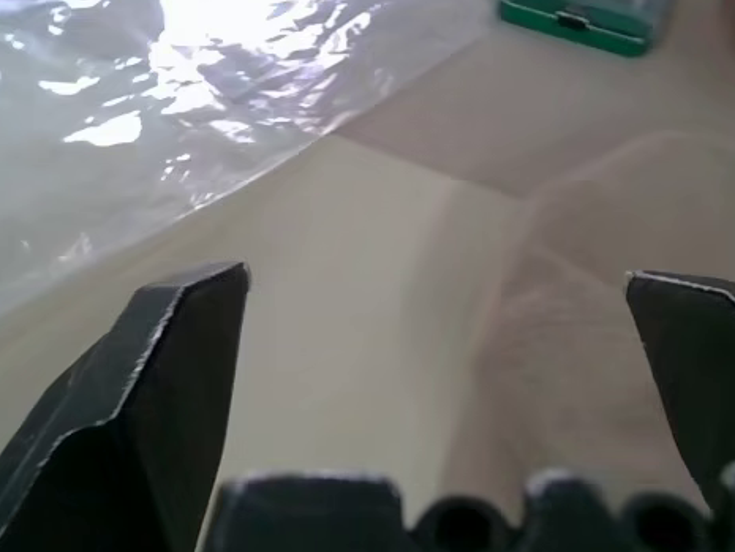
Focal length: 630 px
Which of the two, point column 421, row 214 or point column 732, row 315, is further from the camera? Point column 421, row 214.
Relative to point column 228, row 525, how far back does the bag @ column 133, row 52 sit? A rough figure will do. 26 cm.
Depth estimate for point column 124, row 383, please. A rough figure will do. 6 cm.
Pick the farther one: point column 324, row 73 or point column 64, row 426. Point column 324, row 73.
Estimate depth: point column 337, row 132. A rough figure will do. 29 cm.
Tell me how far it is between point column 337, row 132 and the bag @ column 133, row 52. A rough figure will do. 11 cm.
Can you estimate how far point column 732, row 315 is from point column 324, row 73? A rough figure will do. 26 cm.
